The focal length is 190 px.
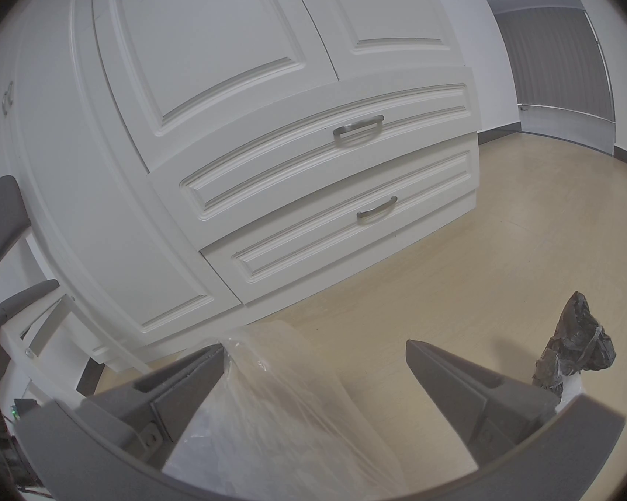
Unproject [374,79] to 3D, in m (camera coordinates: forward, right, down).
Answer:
(0.281, 0.116, -0.328)

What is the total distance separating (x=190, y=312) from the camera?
1.446 ft

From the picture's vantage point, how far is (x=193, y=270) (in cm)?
39.2

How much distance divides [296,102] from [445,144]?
37.8cm

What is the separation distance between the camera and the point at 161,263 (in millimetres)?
363

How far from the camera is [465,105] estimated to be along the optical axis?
13.16 inches

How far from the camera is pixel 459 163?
1.389 feet

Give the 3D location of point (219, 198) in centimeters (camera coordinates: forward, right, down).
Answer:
(32.8, -17.5, -9.7)

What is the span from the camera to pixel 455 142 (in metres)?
0.389

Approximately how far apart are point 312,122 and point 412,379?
18.86 inches

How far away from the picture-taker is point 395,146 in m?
0.353

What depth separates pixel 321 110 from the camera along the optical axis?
0.966ft

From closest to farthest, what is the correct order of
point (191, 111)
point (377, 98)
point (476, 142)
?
point (191, 111) < point (377, 98) < point (476, 142)

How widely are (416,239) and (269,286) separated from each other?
0.431 meters

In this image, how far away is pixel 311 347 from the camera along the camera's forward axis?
0.391 meters

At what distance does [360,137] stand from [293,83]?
0.524 ft

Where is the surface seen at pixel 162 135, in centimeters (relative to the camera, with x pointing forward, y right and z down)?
(25.5, -27.1, -20.6)

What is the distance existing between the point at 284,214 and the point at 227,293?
0.796 feet

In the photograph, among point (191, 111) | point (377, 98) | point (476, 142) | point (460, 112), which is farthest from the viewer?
point (476, 142)

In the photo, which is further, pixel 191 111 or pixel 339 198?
pixel 339 198

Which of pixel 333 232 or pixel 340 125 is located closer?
pixel 340 125

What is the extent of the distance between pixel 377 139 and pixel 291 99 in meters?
0.184

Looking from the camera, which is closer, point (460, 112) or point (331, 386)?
point (331, 386)
